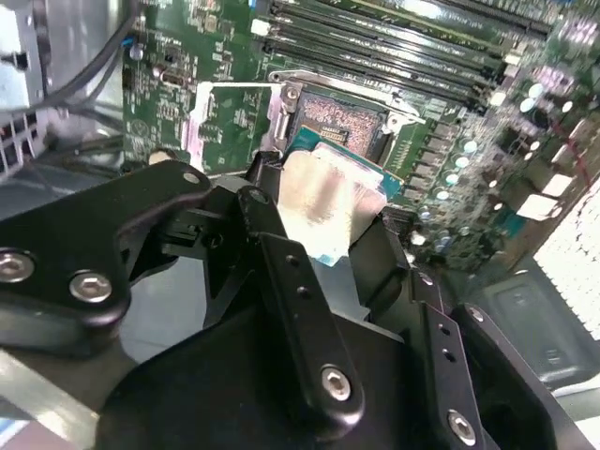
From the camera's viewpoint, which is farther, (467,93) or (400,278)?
(467,93)

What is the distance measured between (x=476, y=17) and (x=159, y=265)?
0.220 m

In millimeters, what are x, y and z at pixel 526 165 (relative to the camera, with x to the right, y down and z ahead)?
(165, -42, 267)

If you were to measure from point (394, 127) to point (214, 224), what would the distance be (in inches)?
7.07

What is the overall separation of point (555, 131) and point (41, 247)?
295mm

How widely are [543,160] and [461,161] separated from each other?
0.056 m

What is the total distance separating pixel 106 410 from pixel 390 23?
23.2 cm

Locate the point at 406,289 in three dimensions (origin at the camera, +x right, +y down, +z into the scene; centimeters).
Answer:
(3.3, 2.0, 11.4)

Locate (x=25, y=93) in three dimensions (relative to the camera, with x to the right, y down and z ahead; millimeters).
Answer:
(-122, -58, 165)

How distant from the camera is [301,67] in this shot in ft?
0.762

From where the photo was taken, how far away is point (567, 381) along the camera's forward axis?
0.204m

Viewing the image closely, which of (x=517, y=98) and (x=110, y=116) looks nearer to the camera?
(x=517, y=98)

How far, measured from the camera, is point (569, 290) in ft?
0.771

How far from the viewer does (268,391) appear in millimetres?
63

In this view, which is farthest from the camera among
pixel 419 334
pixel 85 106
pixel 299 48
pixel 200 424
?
pixel 85 106

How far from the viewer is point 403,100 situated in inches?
9.56

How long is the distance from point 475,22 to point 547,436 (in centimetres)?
21.6

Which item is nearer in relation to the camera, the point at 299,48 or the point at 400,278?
the point at 400,278

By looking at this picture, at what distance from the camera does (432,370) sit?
0.076 meters

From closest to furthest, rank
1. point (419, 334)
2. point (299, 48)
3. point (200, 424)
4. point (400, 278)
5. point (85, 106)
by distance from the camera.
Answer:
1. point (200, 424)
2. point (419, 334)
3. point (400, 278)
4. point (299, 48)
5. point (85, 106)

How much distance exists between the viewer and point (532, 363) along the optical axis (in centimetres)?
22.1

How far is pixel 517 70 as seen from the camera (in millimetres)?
227

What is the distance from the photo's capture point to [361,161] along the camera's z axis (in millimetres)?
137
